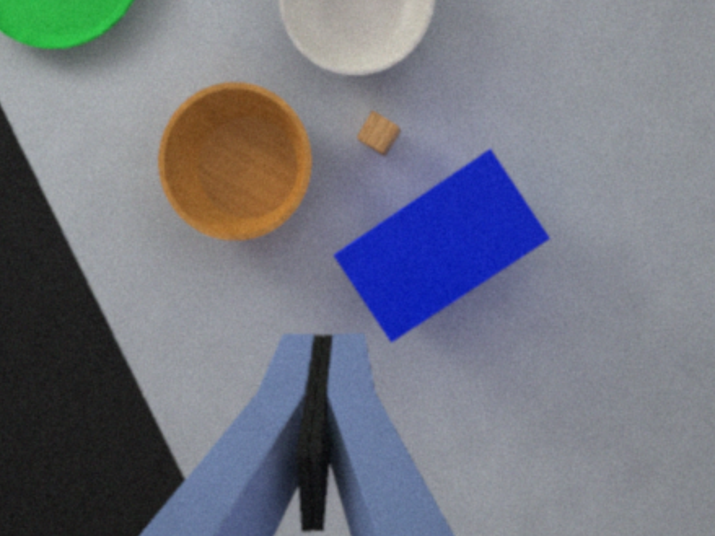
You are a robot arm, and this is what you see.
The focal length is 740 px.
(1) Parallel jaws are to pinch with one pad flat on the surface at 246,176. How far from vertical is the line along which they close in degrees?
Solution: 0
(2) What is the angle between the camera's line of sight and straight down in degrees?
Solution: 8
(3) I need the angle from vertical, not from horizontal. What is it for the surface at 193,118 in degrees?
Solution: 20
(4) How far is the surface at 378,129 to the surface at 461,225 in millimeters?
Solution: 154
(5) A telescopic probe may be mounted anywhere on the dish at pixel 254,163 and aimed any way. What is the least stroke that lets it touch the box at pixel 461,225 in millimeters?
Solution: 55
